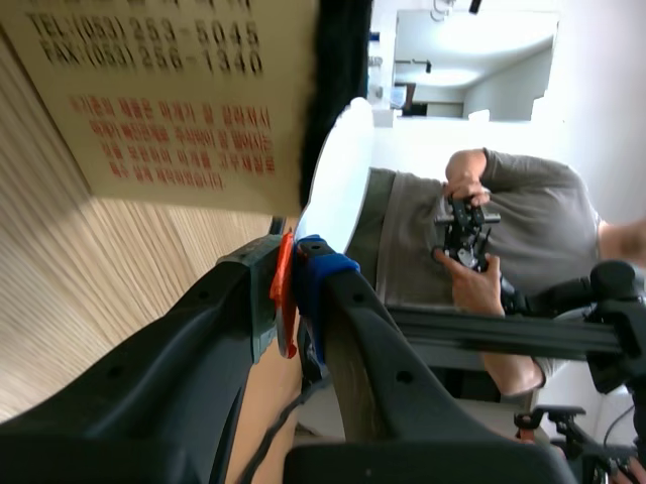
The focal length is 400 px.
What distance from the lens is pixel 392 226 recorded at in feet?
3.290

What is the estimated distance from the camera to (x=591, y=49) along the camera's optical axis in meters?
2.067

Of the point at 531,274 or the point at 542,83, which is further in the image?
the point at 542,83

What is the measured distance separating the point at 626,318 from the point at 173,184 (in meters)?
0.888

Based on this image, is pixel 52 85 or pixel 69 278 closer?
pixel 52 85

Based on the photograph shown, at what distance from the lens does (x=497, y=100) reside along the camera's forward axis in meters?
2.436

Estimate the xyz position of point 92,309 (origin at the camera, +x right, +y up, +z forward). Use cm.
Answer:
(-10.7, -3.2, 17.7)

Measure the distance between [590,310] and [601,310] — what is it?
0.057 meters

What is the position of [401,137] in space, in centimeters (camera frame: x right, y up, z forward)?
(43.3, 61.3, 236.6)

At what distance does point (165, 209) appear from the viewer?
0.228 metres

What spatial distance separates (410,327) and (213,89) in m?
0.724

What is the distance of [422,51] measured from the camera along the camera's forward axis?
8.138ft

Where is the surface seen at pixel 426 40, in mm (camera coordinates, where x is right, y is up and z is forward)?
(595, 1216, 2390)

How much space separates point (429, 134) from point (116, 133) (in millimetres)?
2370

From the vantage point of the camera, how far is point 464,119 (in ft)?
7.582

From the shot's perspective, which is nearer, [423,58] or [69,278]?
[69,278]

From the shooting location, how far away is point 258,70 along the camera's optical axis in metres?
0.114

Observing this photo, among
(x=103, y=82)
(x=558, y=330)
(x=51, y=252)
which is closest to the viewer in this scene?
(x=103, y=82)

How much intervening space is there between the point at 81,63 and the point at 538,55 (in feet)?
8.702

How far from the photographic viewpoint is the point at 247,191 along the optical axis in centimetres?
14.9

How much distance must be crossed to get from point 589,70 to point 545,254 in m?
1.710

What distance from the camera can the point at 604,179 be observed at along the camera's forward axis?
2.205 m

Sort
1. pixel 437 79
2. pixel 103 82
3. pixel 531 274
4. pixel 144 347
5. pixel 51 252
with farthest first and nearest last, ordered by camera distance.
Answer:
pixel 437 79 > pixel 531 274 > pixel 51 252 > pixel 103 82 > pixel 144 347
